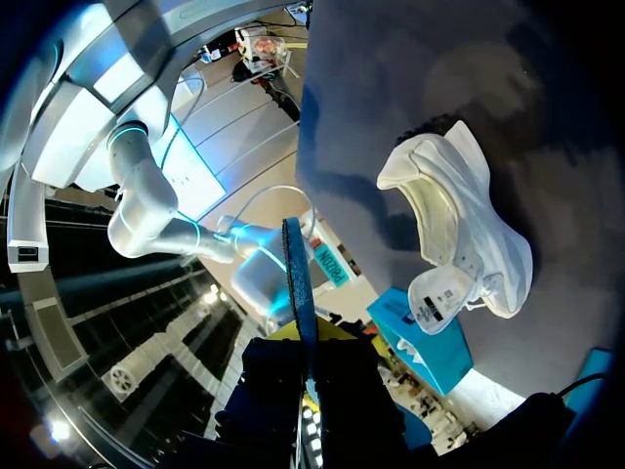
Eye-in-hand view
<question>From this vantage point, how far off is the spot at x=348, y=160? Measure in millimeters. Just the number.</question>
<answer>465</answer>
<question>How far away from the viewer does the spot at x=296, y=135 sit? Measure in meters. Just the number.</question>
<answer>2.168</answer>
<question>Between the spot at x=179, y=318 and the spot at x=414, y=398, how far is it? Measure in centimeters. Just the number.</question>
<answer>851.9</answer>
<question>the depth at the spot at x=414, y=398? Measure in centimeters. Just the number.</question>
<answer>542.9</answer>
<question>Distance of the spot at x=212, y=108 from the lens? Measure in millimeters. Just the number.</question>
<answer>1970</answer>
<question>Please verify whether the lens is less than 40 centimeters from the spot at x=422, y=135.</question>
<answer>Yes.</answer>
